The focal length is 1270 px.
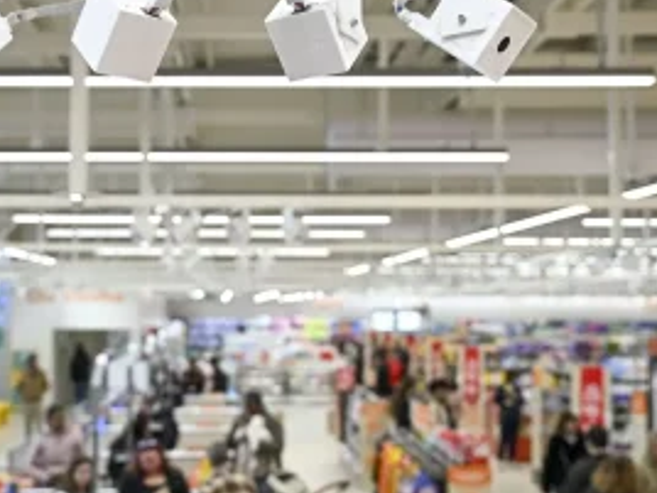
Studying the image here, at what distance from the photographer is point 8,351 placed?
2604cm

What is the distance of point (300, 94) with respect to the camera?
12.7 meters

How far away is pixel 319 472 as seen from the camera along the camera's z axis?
60.1 feet

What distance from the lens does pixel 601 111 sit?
12.7 m

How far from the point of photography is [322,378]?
32.3 m

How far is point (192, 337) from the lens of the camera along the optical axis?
37400 millimetres

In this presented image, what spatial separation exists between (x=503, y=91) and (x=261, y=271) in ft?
38.1

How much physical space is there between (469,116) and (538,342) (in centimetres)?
1832

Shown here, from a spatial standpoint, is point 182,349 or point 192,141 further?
point 182,349

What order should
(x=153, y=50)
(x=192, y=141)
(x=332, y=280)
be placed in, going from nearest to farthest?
(x=153, y=50), (x=192, y=141), (x=332, y=280)

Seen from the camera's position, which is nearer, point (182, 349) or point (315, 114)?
point (315, 114)

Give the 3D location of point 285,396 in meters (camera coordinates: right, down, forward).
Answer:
(-1.08, 3.75, 31.93)

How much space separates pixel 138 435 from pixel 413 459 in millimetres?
3724

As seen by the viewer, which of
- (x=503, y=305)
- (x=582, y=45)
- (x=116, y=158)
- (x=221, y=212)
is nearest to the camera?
(x=116, y=158)

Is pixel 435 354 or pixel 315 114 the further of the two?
pixel 435 354

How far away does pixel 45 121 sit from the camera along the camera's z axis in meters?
13.2

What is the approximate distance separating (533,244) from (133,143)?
6169 mm

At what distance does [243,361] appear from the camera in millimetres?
32550

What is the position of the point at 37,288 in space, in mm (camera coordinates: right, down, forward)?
(-5083, 728, 21963)

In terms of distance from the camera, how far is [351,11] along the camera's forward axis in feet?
8.28

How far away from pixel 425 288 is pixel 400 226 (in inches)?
261

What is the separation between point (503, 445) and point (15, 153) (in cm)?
1352

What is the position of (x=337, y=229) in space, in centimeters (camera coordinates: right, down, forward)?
(11, -24, 1805)
